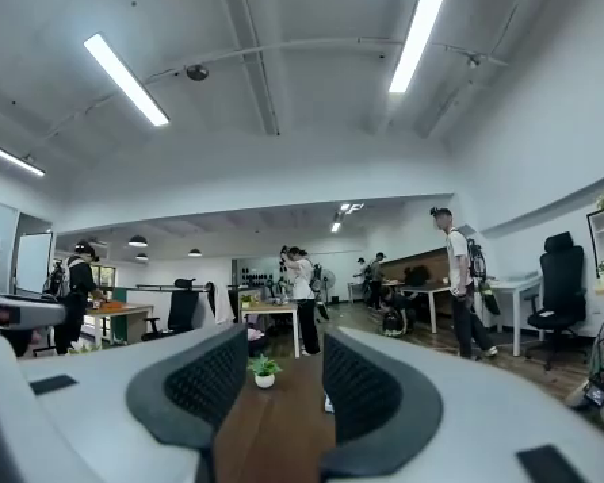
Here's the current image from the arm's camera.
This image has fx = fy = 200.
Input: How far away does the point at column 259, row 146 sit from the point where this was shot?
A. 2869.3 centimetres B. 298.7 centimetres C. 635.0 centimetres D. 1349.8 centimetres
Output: B
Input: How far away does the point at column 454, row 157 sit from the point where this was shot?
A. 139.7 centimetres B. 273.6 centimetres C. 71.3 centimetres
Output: B
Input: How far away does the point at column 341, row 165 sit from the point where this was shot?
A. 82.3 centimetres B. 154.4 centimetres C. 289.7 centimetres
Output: C
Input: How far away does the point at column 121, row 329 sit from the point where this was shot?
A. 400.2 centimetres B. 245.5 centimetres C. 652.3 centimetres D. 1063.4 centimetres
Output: B
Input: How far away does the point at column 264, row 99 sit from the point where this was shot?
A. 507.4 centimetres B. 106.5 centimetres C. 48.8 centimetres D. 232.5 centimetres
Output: D
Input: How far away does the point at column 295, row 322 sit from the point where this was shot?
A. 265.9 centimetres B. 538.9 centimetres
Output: A
